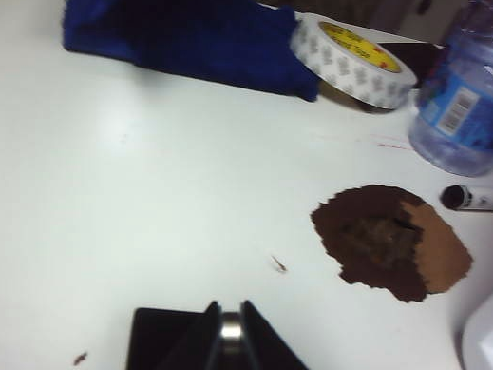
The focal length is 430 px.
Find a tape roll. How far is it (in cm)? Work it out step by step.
Pixel: (355, 65)
Edge pixels: (293, 33), (406, 92)
Size in the image = √((406 - 293)² + (92 - 33)²) = 127 px
Physical size ≈ 11.3 cm
Distance from the camera = focal length · physical size / size in the image = 430 · 11.3 / 127 = 38.3 cm
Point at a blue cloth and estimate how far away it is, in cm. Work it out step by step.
Pixel: (153, 21)
Edge pixels: (68, 1), (291, 51)
Size in the image = √((291 - 68)² + (51 - 1)²) = 229 px
Physical size ≈ 21.7 cm
Distance from the camera = focal length · physical size / size in the image = 430 · 21.7 / 229 = 40.7 cm
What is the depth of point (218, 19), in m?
0.422
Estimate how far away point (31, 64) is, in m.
0.318
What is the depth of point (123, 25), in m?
0.372
